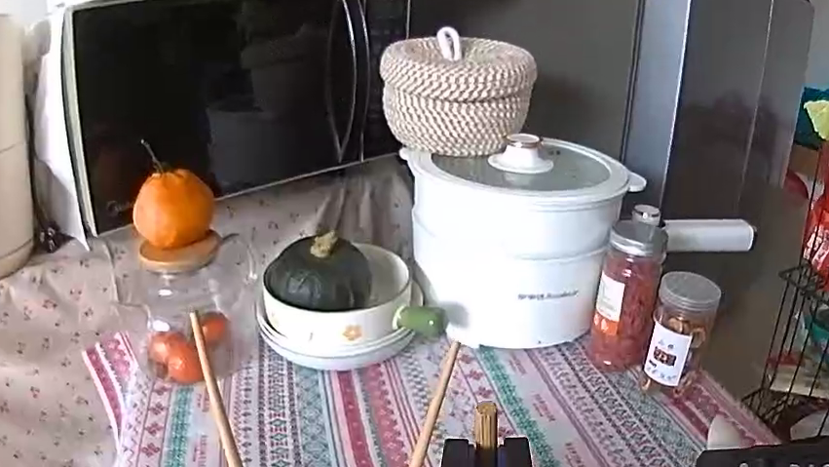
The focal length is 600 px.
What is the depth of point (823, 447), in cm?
20.8
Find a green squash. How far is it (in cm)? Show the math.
Pixel: (319, 273)
Edges: (266, 271), (370, 271)
Size in pixels = 370 - 266 = 104 px
Physical size ~ 10.6 cm
Depth = focal length * physical size / size in pixels = 600 * 10.6 / 104 = 61.2 cm
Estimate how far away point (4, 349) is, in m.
0.512
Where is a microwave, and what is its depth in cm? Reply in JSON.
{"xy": [248, 84], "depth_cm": 62.6}
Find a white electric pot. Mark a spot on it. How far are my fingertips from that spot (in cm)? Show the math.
Where the fingertips would meet: at (487, 460), depth ~ 13.1 cm
White electric pot: at (508, 229), depth ~ 56.1 cm
Ahead = object depth - fingertip depth = 56.1 - 13.1 = 43.0 cm
Right of the fingertips ~ 1.8 cm
Down from the fingertips ~ -10.5 cm
Straight-line distance = sqrt(ahead**2 + right**2 + down**2) = sqrt(43.0**2 + 1.8**2 + (-10.5)**2) = 44.3 cm
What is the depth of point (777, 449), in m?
0.226
